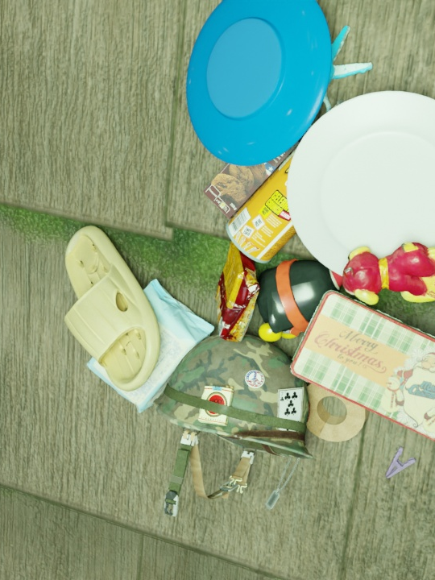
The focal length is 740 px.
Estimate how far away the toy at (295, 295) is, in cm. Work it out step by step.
Opposite edges: (292, 259), (292, 338)
Real span ≈ 10.2 cm
Span in the image = 338 - 259 = 79 px
Depth = focal length × real span / span in the image = 740 × 10.2 / 79 = 95.5 cm
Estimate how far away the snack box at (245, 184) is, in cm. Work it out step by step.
Opposite edges: (295, 145), (226, 217)
Real span ≈ 12.9 cm
Span in the image = √((295 - 226)² + (217 - 145)²) = 100 px
Depth = focal length × real span / span in the image = 740 × 12.9 / 100 = 95.5 cm
